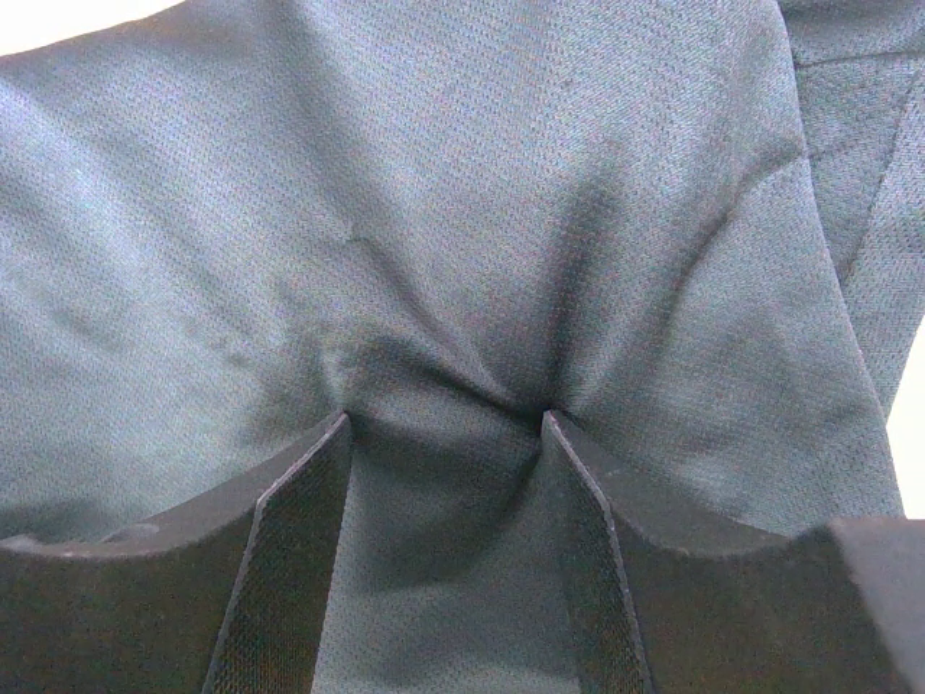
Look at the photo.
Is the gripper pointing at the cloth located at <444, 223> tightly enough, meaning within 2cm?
No
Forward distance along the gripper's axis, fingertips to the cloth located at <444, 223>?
Approx. 4.1cm.
